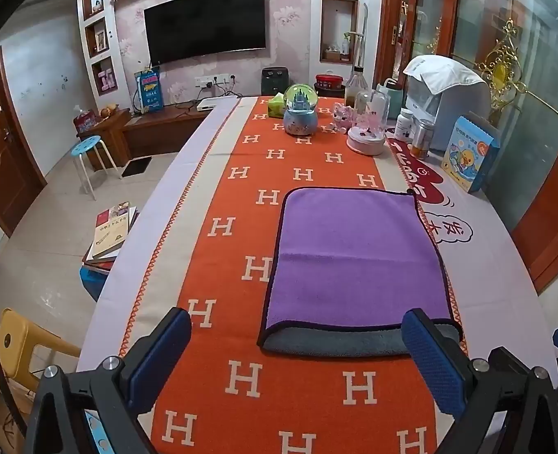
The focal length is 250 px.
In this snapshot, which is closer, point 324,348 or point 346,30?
point 324,348

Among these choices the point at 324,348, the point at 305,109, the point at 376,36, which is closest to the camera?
the point at 324,348

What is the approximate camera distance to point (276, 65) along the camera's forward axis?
1.926 m

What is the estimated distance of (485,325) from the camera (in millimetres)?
292

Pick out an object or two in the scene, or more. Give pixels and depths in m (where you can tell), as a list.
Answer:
- orange runner [295, 404]: 0.254 m
- purple towel [353, 256]: 0.403 m
- snow globe [300, 110]: 0.670 m
- table [500, 273]: 0.360 m
- TV [205, 23]

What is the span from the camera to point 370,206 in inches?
19.14

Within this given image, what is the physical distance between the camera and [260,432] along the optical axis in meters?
0.229

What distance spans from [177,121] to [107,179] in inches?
34.95

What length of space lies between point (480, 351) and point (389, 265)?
0.224 meters

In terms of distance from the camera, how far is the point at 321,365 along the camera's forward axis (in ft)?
0.950

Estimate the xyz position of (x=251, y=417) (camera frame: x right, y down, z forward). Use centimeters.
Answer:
(-3.8, 23.1, 24.3)

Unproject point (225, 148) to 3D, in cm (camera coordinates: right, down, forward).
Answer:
(-15.2, -22.2, 67.7)

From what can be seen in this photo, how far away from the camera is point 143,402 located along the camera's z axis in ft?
0.198

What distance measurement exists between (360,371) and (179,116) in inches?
87.79

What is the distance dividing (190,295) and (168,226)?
6.84 inches

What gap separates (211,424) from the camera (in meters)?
0.234

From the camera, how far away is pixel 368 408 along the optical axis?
0.241 metres

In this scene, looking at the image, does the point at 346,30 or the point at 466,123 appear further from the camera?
the point at 346,30
